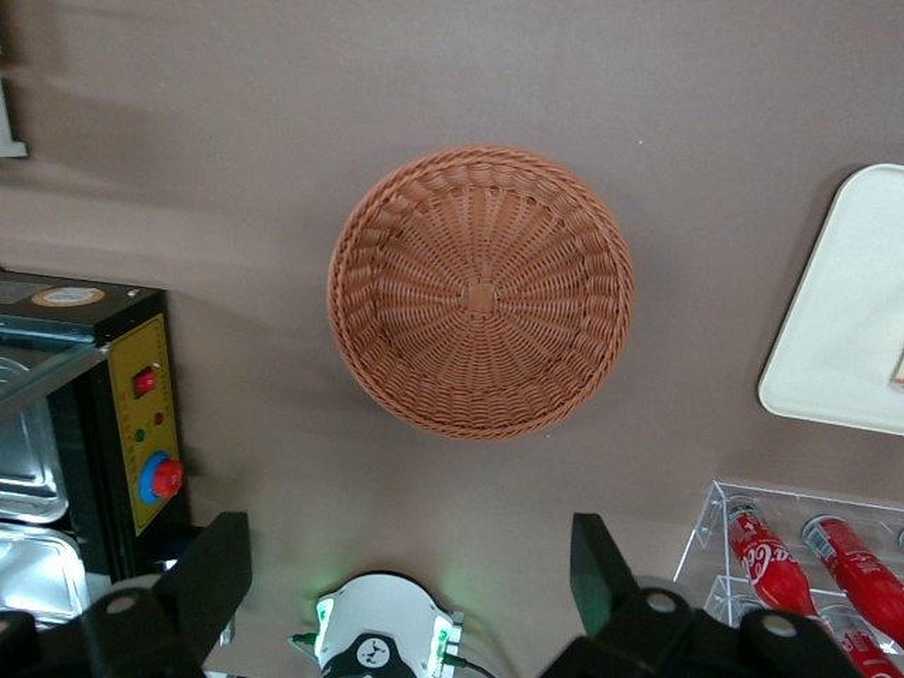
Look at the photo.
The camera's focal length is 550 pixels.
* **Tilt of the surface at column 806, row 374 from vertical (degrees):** 90
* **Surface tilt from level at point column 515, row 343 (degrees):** 3
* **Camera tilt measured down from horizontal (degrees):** 68
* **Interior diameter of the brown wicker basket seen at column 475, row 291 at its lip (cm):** 27.7
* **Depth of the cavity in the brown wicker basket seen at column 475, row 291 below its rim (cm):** 4.8
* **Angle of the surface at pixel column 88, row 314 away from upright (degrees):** 1
